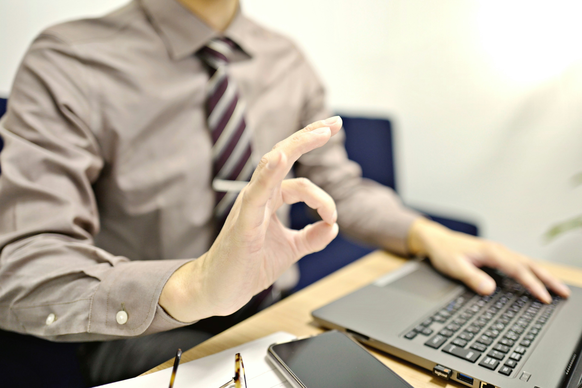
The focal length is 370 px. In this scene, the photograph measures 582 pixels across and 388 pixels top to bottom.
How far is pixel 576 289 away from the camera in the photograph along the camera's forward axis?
0.64m

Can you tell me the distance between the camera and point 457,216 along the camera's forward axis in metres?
1.14

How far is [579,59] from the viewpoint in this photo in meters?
0.78

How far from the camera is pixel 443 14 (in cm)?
111

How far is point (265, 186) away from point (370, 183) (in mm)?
704

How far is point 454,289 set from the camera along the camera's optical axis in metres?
0.63

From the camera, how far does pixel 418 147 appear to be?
1418 mm

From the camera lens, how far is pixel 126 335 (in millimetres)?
457

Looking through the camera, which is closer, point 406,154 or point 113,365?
point 113,365

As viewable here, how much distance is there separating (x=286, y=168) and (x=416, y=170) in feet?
4.04

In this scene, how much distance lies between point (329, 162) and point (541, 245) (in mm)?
598

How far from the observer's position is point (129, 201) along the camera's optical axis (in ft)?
2.25

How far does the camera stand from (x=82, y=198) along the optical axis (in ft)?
1.98

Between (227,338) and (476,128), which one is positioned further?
(476,128)

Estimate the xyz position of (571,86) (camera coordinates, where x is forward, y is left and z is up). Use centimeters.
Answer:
(80, -61, 23)

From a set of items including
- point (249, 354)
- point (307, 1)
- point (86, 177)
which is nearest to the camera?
point (249, 354)

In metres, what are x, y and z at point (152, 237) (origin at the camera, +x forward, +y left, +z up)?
(0.72, 0.27, -0.08)

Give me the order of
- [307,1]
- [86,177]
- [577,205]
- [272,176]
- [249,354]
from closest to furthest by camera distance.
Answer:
[272,176] → [249,354] → [86,177] → [577,205] → [307,1]

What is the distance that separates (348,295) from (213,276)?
0.28 meters

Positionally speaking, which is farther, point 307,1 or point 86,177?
point 307,1

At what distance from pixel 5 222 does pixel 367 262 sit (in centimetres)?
66

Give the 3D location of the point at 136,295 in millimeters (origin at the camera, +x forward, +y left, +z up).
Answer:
(452, 190, -124)

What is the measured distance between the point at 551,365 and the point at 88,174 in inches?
28.2
